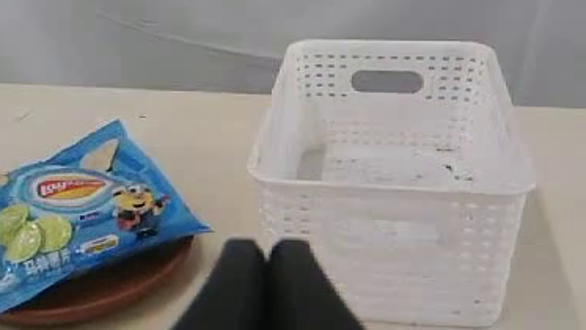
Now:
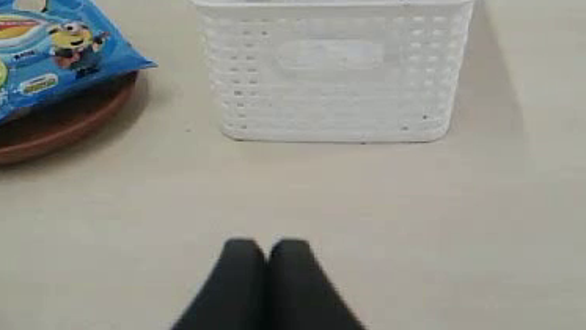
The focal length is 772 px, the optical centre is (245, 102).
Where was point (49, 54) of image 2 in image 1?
[112, 215]
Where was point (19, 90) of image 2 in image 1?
[81, 250]
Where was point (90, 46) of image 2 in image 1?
[151, 209]
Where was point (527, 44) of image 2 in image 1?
[579, 228]
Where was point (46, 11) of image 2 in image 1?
[111, 171]
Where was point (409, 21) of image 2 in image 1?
[462, 207]
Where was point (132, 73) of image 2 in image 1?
[189, 237]
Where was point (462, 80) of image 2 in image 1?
[515, 263]
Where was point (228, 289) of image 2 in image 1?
on the gripper
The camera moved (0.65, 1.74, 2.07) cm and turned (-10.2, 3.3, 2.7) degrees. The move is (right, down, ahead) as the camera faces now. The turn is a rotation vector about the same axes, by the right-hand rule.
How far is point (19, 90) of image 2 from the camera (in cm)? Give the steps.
Match in image 1: (81, 250)
Lens distortion: small
Corrected for the turn = (81, 250) rotated by (10.2, -3.3, -2.7) degrees = (41, 120)
Disparity in y = 120 - 90 = 30 px
Pixels from centre = 120 - 102 = 18 px
Depth = (focal length * move down - pixels from centre * move ahead) / disparity = (772 * 1.74 - 18 * 2.07) / 30 = (1343.28 - 37.26) / 30 = 1306.02 / 30 = 43.5 cm
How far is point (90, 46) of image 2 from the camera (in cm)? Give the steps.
Match in image 1: (151, 209)
Lens distortion: small
Corrected for the turn = (151, 209) rotated by (10.2, -3.3, -2.7) degrees = (108, 77)
Disparity in y = 77 - 46 = 31 px
Pixels from centre = 77 - 102 = -25 px
Depth = (focal length * move down - pixels from centre * move ahead) / disparity = (772 * 1.74 - (-25) * 2.07) / 31 = (1343.28 - (-51.75)) / 31 = 1395.03 / 31 = 45.0 cm
